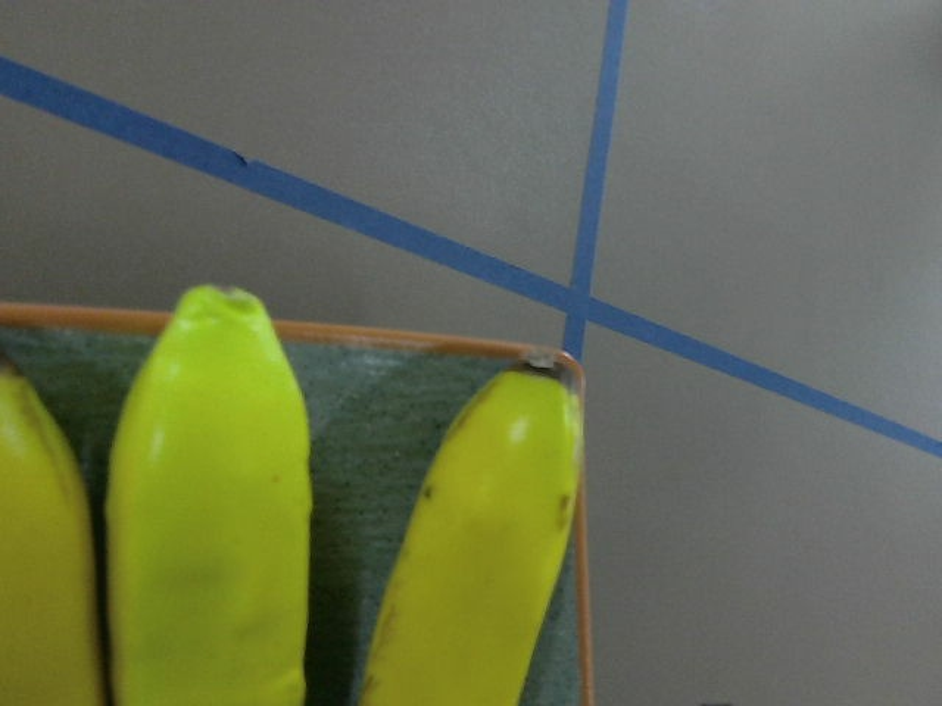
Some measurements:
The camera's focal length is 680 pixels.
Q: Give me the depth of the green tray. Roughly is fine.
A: Approx. 16 centimetres
